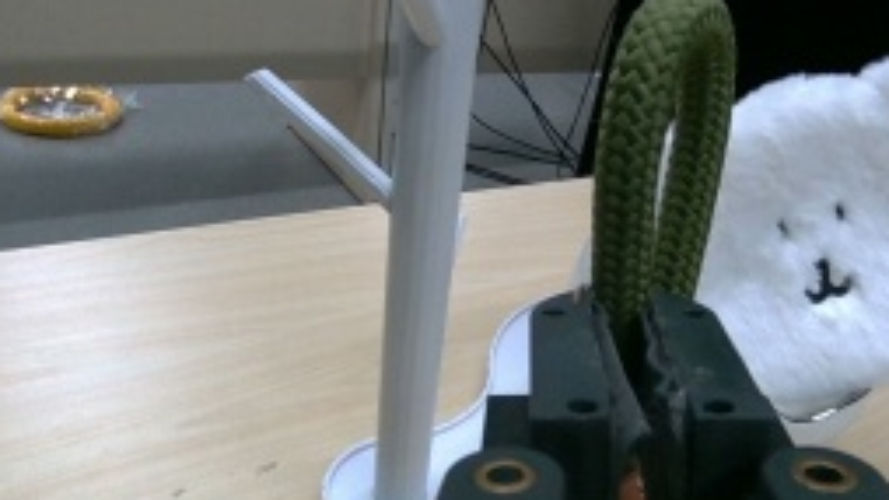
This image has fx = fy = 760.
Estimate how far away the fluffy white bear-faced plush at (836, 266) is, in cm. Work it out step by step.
Physical size ≈ 12.4 cm
Opposite edges: (774, 81), (876, 386)
Size in the image = √((876 − 774)² + (386 − 81)²) = 322 px
Depth = focal length × physical size ÷ size in the image = 760 × 12.4 ÷ 322 = 29.3 cm
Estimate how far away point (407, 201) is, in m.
0.215
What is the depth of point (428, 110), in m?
0.199
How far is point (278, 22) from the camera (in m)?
1.522
